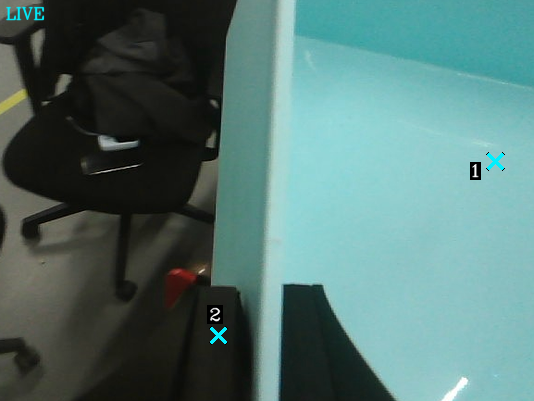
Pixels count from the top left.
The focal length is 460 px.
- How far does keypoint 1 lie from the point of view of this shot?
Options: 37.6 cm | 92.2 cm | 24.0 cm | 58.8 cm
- 24.0 cm
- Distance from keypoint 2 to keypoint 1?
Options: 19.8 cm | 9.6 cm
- 19.8 cm
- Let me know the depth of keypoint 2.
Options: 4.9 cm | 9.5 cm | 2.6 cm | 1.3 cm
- 9.5 cm
